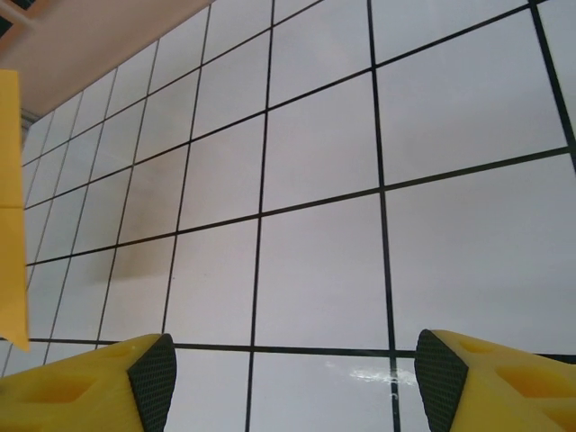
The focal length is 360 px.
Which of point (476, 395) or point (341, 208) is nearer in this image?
point (476, 395)

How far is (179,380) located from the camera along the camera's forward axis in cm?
27.8

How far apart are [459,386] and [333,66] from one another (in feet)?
0.882

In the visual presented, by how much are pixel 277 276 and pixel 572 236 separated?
17.1cm

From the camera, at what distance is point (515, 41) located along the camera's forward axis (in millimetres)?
211

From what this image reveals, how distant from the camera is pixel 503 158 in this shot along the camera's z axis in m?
0.195

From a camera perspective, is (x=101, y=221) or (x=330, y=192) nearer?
(x=330, y=192)

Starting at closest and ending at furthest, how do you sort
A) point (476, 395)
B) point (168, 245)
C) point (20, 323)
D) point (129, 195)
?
1. point (476, 395)
2. point (20, 323)
3. point (168, 245)
4. point (129, 195)

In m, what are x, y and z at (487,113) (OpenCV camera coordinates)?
(0.118, -0.062, 0.207)

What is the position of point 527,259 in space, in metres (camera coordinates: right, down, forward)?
(0.119, 0.020, 0.174)

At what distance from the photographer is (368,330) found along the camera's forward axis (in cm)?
20.8

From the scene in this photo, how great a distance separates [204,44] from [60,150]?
0.325 meters

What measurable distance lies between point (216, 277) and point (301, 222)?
0.087 m

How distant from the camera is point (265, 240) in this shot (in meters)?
0.272

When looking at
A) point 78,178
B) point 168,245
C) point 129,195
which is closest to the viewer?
point 168,245

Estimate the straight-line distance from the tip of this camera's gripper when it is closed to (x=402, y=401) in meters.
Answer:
0.126

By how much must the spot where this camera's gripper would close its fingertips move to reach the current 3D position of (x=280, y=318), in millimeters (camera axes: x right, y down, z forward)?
(-7, 33, 151)

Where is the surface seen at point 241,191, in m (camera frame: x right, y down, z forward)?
(-0.039, -0.024, 0.304)

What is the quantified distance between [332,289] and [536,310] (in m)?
0.109

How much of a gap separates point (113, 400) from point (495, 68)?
0.249m

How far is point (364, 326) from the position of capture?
0.210 meters

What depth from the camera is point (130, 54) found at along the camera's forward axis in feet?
1.744

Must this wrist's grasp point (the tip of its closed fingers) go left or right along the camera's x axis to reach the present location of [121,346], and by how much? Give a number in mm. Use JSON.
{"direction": "left", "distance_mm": 40}

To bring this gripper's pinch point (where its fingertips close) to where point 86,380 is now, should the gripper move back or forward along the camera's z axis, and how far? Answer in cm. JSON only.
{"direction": "back", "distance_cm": 2.4}

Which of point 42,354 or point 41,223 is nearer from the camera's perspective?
point 42,354

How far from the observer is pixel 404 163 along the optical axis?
0.227 meters

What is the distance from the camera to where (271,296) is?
0.253 m
